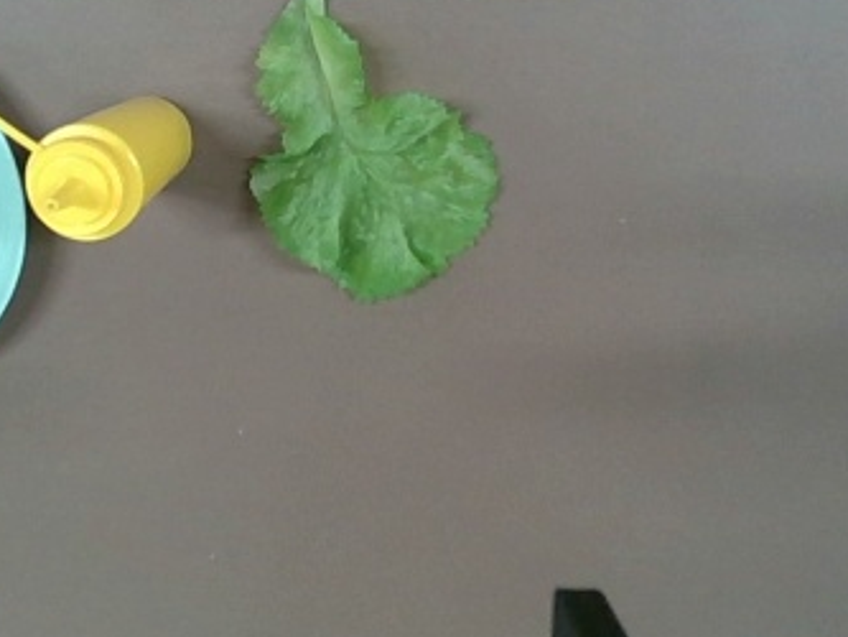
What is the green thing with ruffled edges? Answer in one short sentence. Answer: It is a leaf that looks like lettuce.
offset fingertips→the mustard bottle at pixel (105, 166), gripper frame, all three axes
Write numbers in words. Answer: left by three inches, then up by three inches, then forward by nine inches
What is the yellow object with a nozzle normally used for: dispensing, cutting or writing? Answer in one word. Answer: Dispensing
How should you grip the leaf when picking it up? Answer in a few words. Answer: Gently, to avoid tearing it.
